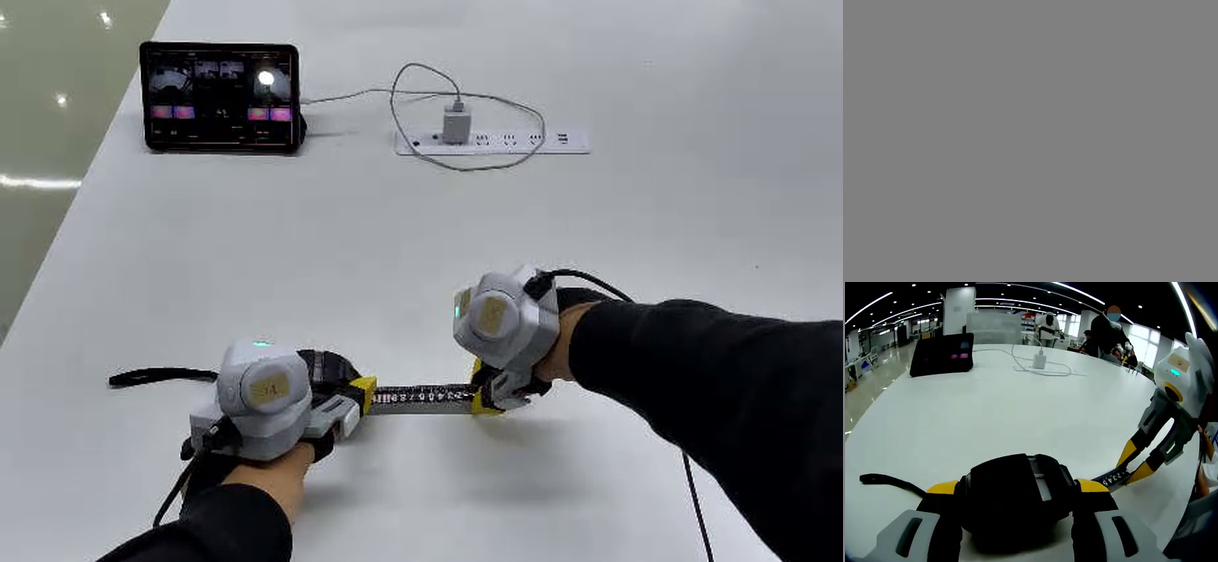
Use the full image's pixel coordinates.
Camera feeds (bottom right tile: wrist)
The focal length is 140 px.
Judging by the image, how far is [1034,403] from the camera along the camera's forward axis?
0.30 m

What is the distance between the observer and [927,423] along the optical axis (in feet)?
0.66

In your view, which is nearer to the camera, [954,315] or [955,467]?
[955,467]

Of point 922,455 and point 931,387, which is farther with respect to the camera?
point 931,387

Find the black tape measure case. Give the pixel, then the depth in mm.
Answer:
(1015, 495), 68 mm

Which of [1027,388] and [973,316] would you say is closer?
[1027,388]

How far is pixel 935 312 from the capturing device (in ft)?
10.06

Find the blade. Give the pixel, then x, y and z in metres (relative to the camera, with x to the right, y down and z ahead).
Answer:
(1112, 478), at (0.110, 0.077, 0.158)

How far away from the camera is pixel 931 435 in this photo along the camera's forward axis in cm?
18.4

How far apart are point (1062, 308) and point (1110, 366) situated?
616.1 centimetres

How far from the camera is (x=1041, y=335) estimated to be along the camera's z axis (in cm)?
240.2

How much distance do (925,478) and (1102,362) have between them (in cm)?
140.2

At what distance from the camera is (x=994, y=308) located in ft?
15.41

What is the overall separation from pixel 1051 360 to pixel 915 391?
0.62m

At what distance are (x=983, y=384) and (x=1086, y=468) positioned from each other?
0.31m

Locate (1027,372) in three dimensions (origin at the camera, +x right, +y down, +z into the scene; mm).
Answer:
(-15, -169, 462)

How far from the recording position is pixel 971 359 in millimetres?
399

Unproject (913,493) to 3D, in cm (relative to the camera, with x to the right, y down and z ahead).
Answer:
(-13.5, 8.6, 10.4)

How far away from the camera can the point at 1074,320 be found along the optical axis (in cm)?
508.7
